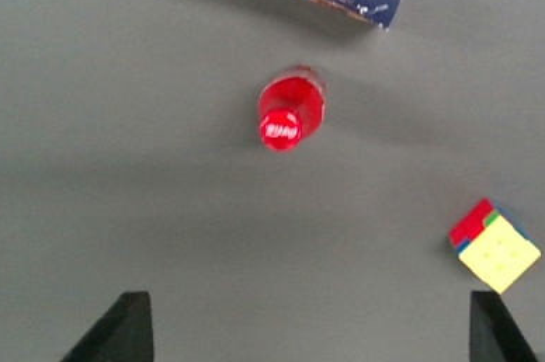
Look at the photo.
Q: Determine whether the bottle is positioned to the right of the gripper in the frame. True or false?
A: False
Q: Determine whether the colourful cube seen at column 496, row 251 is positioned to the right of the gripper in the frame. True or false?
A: True
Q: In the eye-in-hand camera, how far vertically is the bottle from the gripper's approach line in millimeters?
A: 34 millimetres up
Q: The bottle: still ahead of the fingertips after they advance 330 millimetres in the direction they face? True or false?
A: False
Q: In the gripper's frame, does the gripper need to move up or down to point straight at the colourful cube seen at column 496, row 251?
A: Down
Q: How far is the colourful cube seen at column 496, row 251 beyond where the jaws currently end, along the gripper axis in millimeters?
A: About 342 millimetres
